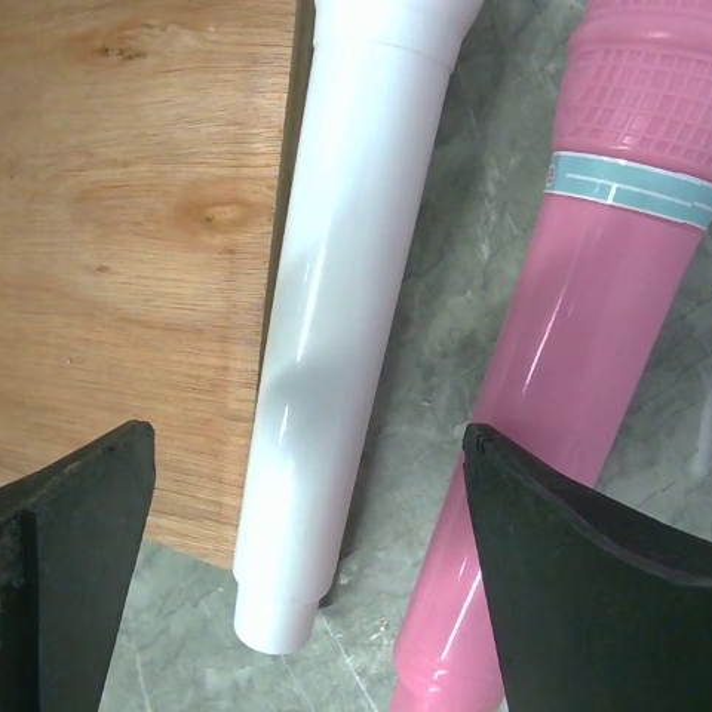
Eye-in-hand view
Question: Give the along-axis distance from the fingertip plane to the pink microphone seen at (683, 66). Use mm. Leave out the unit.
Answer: 36

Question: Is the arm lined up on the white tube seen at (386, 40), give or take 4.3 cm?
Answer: nope

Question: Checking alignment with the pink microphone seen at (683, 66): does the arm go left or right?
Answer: right

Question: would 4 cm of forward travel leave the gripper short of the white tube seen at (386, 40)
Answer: yep

